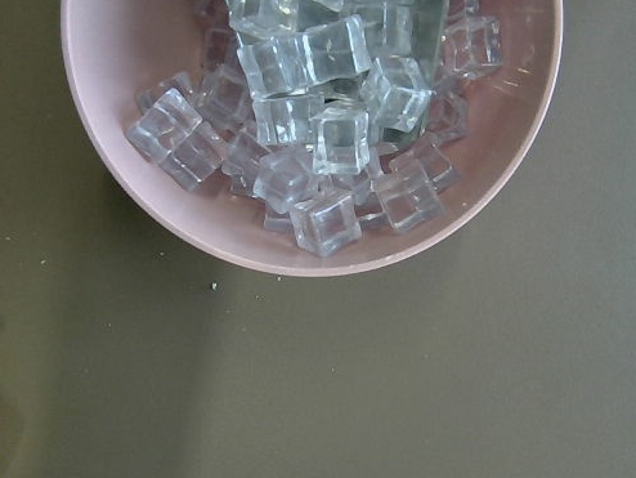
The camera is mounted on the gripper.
Query: Please tell me the depth of the spot at (169, 446) as seen from the camera. (in centimeters) Format: JSON
Result: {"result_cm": 35.9}
Query: Could you estimate how far the spot at (568, 162) is from the camera (centimeters)? Format: JSON
Result: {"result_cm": 34.1}
Query: Guess how far the spot at (398, 248) is from the lens. (in centimeters) Format: JSON
Result: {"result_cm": 25.3}
Query: Checking: how far is the spot at (37, 54) from my camera right now (centimeters)? Format: JSON
Result: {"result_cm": 33.5}
